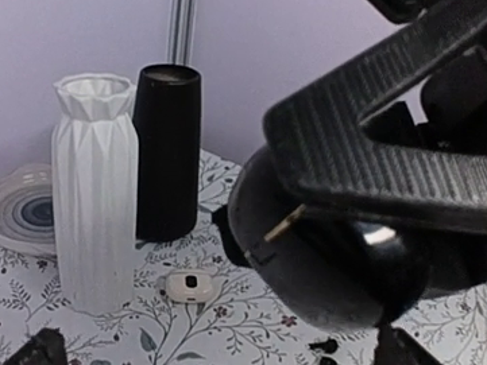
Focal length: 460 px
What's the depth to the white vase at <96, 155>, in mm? 370 mm
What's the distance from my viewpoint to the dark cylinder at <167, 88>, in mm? 496 mm
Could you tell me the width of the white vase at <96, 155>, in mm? 76 mm
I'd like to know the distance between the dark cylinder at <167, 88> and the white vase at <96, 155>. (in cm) 14.9 cm
